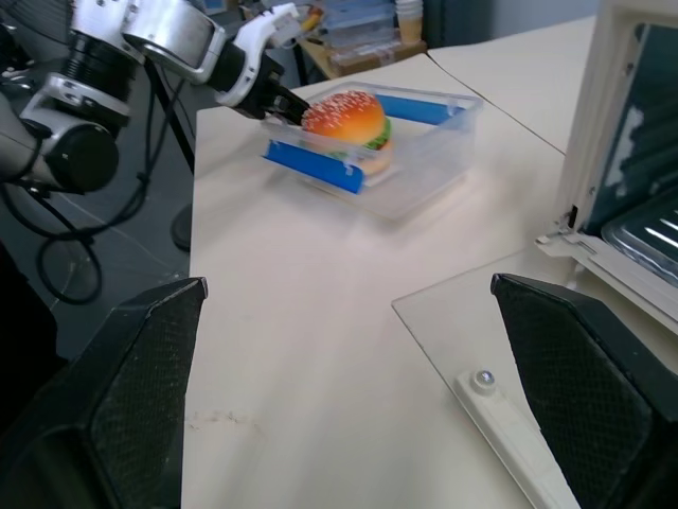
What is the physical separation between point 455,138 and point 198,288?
341 millimetres

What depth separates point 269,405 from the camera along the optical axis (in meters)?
0.267

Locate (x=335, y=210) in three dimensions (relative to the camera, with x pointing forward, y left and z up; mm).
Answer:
(409, -3, 40)

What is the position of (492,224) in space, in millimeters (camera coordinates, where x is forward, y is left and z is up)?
(359, -137, 24)

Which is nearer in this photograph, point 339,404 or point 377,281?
point 339,404

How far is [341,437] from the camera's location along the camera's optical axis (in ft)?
0.799

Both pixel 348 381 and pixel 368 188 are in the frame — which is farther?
pixel 368 188

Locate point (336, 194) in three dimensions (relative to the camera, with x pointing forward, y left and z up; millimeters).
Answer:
(424, -4, 58)

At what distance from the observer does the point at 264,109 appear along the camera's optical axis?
43.1cm

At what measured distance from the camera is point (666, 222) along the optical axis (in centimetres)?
27.9

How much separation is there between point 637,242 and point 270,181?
34.1cm

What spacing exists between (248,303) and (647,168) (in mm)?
301

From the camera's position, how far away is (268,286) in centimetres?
34.7

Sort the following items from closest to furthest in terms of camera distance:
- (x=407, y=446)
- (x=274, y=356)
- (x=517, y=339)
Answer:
(x=517, y=339) → (x=407, y=446) → (x=274, y=356)

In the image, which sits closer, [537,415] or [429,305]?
[537,415]

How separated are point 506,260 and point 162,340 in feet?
0.980

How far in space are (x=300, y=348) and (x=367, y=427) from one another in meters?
0.075

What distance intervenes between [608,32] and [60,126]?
1.259 ft

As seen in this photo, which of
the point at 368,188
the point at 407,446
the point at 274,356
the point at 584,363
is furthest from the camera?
the point at 368,188

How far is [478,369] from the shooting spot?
249 mm

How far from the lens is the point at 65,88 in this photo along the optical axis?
0.342m

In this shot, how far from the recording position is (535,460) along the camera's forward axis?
0.687 feet

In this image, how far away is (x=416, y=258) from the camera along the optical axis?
343mm
